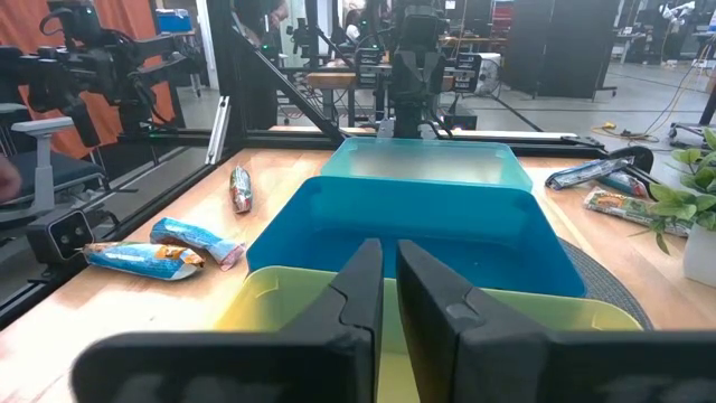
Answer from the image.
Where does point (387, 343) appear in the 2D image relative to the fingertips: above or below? Point (387, 343) appears below the fingertips in the 2D image.
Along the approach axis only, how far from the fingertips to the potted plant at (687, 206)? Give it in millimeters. Around 201mm to go.
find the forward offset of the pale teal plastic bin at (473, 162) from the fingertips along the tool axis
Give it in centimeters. Around 37.4cm to go.
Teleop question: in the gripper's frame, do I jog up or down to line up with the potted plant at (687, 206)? Go down.
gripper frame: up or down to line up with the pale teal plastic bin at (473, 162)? Go down.
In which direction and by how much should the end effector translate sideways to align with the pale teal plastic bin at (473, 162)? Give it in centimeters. 14.4cm right, roughly.
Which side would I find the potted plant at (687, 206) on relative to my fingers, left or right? right
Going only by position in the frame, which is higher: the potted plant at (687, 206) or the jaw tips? In the frame, the potted plant at (687, 206) appears higher than the jaw tips.
